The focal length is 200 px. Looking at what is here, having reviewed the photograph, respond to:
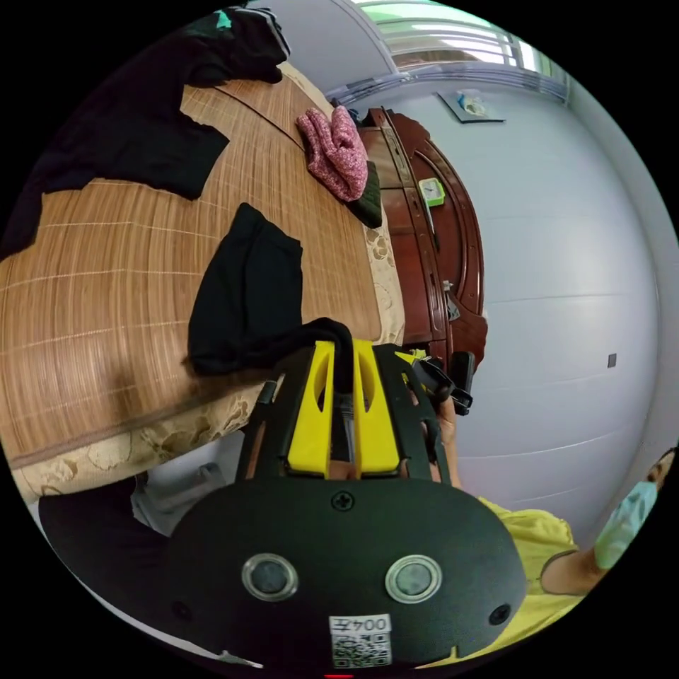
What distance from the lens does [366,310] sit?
3.076ft

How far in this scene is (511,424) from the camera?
4.026 feet

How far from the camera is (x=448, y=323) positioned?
1214 millimetres

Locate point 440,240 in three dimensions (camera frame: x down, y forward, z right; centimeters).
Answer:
(-77.8, 124.7, 73.8)

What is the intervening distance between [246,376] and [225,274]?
0.631ft

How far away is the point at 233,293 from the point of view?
12.36 inches

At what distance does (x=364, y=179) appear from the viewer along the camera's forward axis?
68.3 cm

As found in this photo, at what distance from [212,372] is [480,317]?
1.56 m

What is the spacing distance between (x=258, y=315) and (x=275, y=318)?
0.154 feet

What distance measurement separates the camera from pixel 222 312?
11.55 inches

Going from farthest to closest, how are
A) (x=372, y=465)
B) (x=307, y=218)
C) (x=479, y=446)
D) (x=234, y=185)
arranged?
(x=479, y=446)
(x=307, y=218)
(x=234, y=185)
(x=372, y=465)

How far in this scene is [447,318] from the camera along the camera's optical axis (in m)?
1.21

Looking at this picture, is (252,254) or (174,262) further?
(252,254)

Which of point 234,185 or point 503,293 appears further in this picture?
point 503,293

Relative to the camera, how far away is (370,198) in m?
0.95

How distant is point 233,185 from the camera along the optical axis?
0.33 meters

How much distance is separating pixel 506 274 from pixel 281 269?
5.175ft

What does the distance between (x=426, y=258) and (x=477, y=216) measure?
25.91 inches

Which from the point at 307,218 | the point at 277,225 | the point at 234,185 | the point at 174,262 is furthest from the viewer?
the point at 307,218

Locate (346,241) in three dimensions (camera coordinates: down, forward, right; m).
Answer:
(-0.478, 0.846, 0.027)

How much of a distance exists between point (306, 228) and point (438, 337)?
104.2cm

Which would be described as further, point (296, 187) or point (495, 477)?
point (495, 477)

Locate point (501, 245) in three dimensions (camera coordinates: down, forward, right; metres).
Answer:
(-0.755, 1.101, 1.217)
